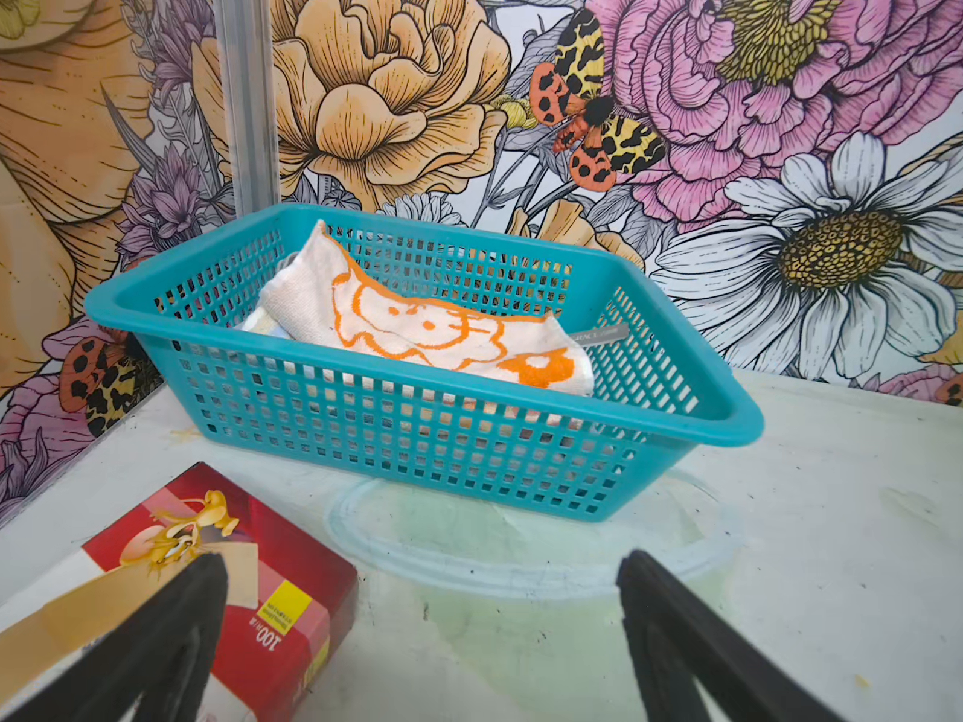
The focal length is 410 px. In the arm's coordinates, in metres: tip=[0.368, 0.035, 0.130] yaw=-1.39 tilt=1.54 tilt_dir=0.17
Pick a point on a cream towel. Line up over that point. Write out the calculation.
Cream towel: at (323, 300)
Spot straight below the gripper: below the image
Gap right in the image ≈ -0.065 m
Gap up in the image ≈ 0.219 m
Image right, in the arm's axes = (cos(yaw), sin(yaw)) = (cos(-1.39), sin(-1.39)) = (0.180, -0.984)
Image up, in the arm's axes = (-sin(yaw), cos(yaw)) = (0.984, 0.180)
Move = gap right × image right + gap up × image up = -0.065 × (0.180, -0.984) + 0.219 × (0.984, 0.180) = (0.204, 0.103) m
New position = tip + move = (0.368, 0.035) + (0.204, 0.103) = (0.572, 0.138) m
Distance to move = √(0.204² + 0.103²) = 0.229 m
Lined up already (within 0.02 m)? 0.229 ≥ 0.02, so no
